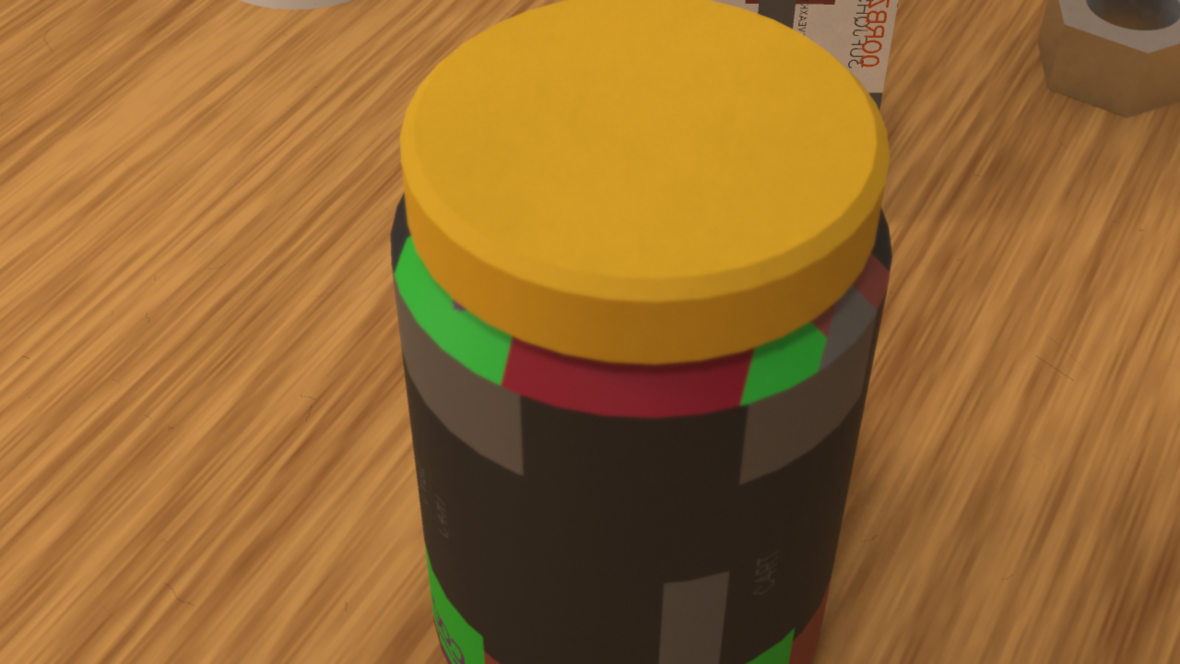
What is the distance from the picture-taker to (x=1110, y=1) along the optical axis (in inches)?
16.30

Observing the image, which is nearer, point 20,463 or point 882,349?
point 20,463

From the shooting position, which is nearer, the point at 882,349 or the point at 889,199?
the point at 882,349

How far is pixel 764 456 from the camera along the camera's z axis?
21.0 cm

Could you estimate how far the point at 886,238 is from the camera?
222 mm

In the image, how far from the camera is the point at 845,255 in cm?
19.8

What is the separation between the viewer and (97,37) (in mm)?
423

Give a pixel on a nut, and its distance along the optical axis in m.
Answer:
(1113,53), 0.390 m

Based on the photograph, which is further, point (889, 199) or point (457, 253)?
point (889, 199)

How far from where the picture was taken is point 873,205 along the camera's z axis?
200mm

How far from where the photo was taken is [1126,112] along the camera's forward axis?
1.307 feet

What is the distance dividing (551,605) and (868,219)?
0.077m

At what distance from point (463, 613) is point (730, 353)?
0.265 ft

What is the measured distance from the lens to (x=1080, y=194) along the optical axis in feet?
1.240

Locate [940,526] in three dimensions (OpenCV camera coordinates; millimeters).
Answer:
(70, 39, 305)

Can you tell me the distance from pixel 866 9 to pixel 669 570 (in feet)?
0.505

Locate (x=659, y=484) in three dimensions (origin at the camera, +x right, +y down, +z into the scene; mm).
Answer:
(9, 21, 208)

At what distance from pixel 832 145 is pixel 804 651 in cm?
10.0
